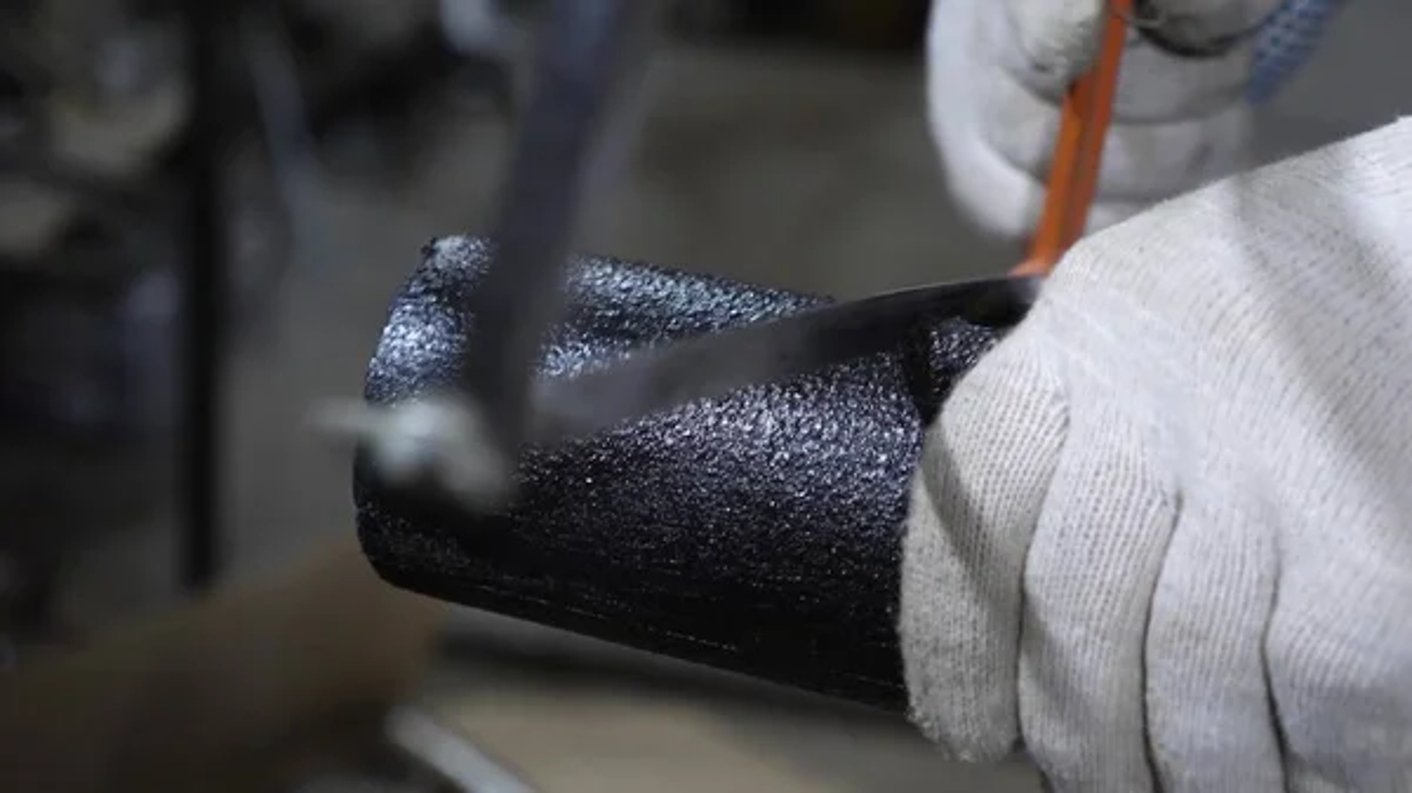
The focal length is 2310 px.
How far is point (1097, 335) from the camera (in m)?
0.393
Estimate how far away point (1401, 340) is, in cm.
39.4
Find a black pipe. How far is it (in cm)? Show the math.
Location: (681, 483)
Edges: (365, 394), (897, 525)
Size in pixels = √((897 − 365)² + (525 − 394)²) = 548 px
True size ≈ 10.0 cm
Depth = focal length × true size / size in pixels = 2310 × 10.0 / 548 = 42.2 cm
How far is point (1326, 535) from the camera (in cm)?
37.8
